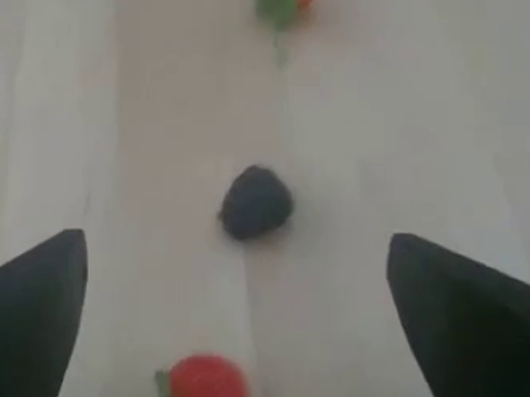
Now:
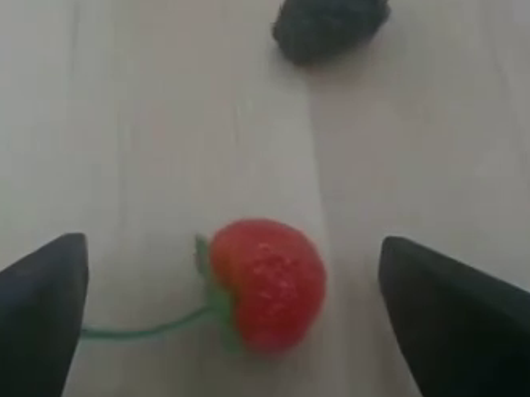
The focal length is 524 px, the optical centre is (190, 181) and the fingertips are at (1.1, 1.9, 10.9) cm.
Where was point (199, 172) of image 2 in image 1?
[164, 318]
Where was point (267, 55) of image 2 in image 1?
[214, 233]
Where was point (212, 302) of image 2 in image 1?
out of view
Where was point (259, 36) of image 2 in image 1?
[208, 220]
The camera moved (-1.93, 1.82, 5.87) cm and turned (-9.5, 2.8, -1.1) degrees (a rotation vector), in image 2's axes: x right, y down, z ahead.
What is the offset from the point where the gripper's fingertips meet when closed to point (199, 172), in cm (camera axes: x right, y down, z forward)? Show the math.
Same point in image 1: (164, 318)
Lens distortion: small
Corrected for the turn = (164, 318) rotated by (9.5, -2.8, 1.1) degrees = (138, 228)
Disparity in x = 138 - 199 = -61 px
Pixels from centre = 138 - 190 = -52 px
Depth = (focal length × move right - pixels from centre × move ahead) / disparity = (524 × (-1.93) - (-52) × 5.87) / (-61) = (-1011.32 - (-305.24)) / (-61) = -706.08 / (-61) = 11.6 cm
Right of the camera = (x - centre x) × depth / focal length = (199 - 190) × 11.6 / 524 = 0.2 cm
Down from the camera = (y - centre y) × depth / focal length = (172 - 181) × 11.6 / 524 = -0.2 cm
From the fingertips = (right, down, depth) - fingertips = (0.2, -0.2, 11.6) - (1.1, 1.9, 10.9) = (-0.9, -2.1, 0.7) cm
If I closed now, would that point be between the fingertips? maybe
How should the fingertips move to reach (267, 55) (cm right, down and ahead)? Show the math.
Same point in image 1: (214, 233)
Lens distortion: small
Corrected for the turn = (214, 233) rotated by (9.5, -2.8, 1.1) degrees = (188, 146)
Disparity in y = 146 - 55 = 91 px
Pixels from centre = 146 - 181 = -35 px
Depth = (focal length × move down - pixels from centre × move ahead) / disparity = (524 × 1.82 - (-35) × 5.87) / 91 = (953.68 - (-205.45)) / 91 = 1159.13 / 91 = 12.7 cm
Right of the camera = (x - centre x) × depth / focal length = (267 - 190) × 12.7 / 524 = 1.9 cm
Down from the camera = (y - centre y) × depth / focal length = (55 - 181) × 12.7 / 524 = -3.1 cm
From the fingertips = (right, down, depth) - fingertips = (1.9, -3.1, 12.7) - (1.1, 1.9, 10.9) = (0.8, -5.0, 1.8) cm
If I closed now, would that point be between the fingertips? no
